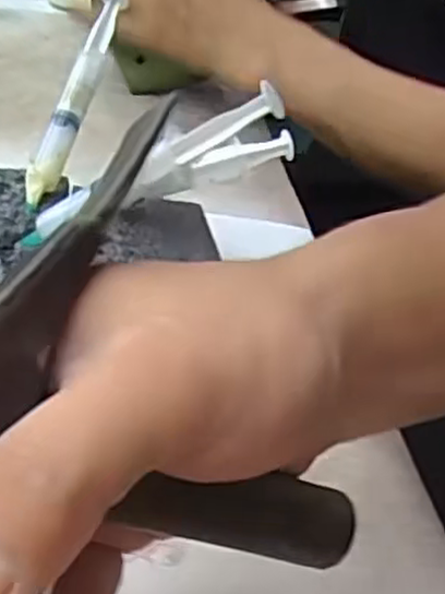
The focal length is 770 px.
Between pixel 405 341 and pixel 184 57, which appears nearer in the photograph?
pixel 405 341

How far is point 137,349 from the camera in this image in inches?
5.98

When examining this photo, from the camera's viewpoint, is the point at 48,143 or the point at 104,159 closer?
the point at 48,143

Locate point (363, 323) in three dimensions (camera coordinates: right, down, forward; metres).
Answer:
(0.037, 0.007, 0.207)

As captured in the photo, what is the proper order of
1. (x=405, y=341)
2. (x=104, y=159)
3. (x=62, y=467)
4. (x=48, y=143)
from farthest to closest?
1. (x=104, y=159)
2. (x=48, y=143)
3. (x=405, y=341)
4. (x=62, y=467)

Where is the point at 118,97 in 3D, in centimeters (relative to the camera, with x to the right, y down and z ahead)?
(-8.5, -16.0, 63.7)

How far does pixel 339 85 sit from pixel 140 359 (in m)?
0.461

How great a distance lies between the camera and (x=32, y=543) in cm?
13.1

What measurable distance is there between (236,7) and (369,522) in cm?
41.6

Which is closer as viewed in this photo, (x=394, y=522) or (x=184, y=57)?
(x=394, y=522)

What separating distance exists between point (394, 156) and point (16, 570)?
556 millimetres

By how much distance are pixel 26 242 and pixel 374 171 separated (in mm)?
369

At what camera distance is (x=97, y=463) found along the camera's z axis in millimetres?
136

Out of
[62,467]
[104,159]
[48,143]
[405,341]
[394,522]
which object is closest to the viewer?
[62,467]

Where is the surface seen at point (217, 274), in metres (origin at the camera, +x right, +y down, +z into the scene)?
(-0.001, -0.005, 0.189)

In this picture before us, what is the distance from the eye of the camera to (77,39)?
0.743 meters

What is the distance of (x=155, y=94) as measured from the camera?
655mm

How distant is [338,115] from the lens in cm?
59.5

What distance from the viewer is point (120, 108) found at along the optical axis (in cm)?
62.3

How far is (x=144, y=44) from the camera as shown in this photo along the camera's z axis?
617 millimetres

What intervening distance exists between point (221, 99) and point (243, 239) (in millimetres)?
186

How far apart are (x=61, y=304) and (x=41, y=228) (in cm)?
20.6

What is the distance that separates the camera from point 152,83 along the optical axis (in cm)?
65.1
